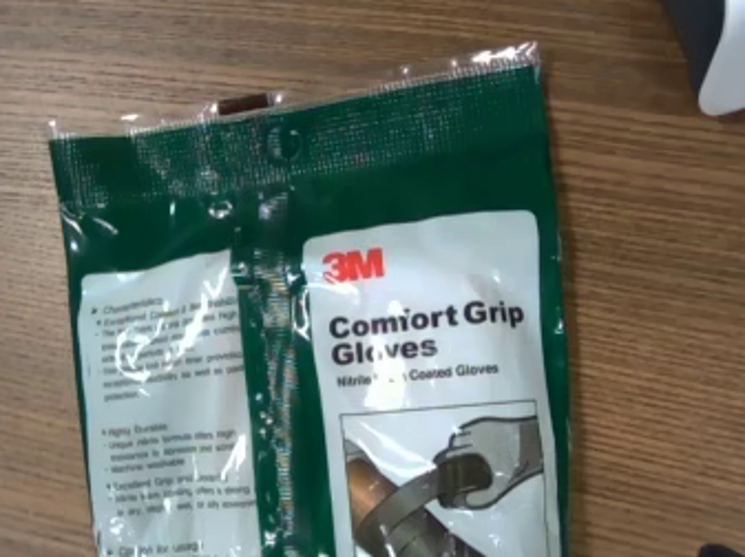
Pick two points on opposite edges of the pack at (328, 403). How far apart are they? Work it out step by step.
Actual span ≈ 13.4 cm
Edges: (84, 431), (567, 377)
Span in the image = sqrt((567 - 84)^2 + (431 - 377)^2) = 486 px
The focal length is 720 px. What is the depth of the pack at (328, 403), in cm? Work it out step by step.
Depth = focal length * actual span / span in the image = 720 * 13.4 / 486 = 19.9 cm
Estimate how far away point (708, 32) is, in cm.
15.0
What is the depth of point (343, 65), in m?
0.206
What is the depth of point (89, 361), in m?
0.208
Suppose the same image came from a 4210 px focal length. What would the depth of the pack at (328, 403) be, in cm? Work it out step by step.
Depth = focal length * actual span / span in the image = 4210 * 13.4 / 486 = 116.1 cm
